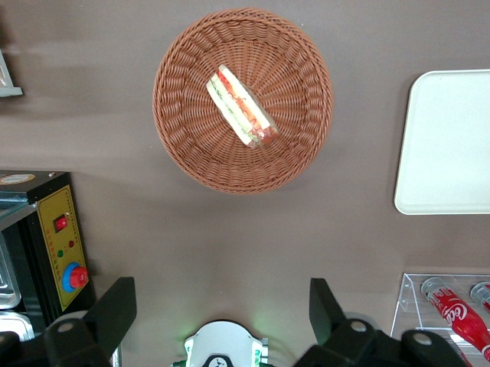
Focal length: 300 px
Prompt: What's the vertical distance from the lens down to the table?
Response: It's 552 mm up.

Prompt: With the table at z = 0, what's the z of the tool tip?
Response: The drop is 417 mm.

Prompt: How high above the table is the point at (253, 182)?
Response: It's 44 mm up.

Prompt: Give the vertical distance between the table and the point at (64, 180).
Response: Its height is 23 mm.

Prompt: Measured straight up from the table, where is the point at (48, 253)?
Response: Its height is 111 mm.

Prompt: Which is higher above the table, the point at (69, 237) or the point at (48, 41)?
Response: The point at (69, 237) is higher.

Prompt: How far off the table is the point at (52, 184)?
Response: Its height is 56 mm.

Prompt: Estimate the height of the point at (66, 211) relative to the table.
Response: It's 42 mm up.

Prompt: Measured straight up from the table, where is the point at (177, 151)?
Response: It's 51 mm up.

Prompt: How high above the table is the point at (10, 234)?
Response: It's 144 mm up.

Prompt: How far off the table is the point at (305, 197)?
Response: Its height is 0 mm.

